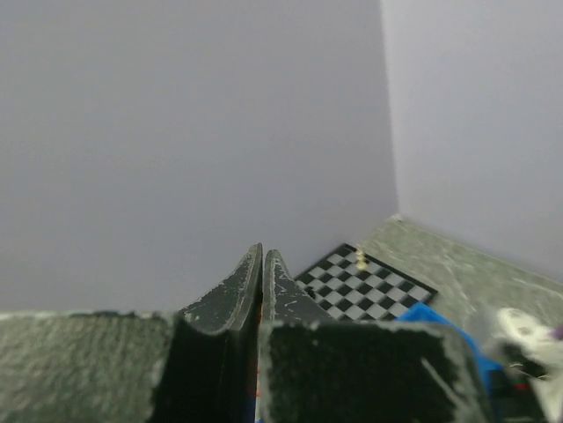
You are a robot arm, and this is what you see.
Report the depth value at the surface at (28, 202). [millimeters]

Approx. 557 mm.

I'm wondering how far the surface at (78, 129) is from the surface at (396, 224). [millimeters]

Approx. 899 mm.

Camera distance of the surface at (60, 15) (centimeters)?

Approx. 49.0 cm.

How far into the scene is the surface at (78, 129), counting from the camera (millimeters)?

Approx. 558 mm.

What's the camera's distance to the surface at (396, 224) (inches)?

Approx. 43.1 in.

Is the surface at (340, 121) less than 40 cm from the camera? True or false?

False.

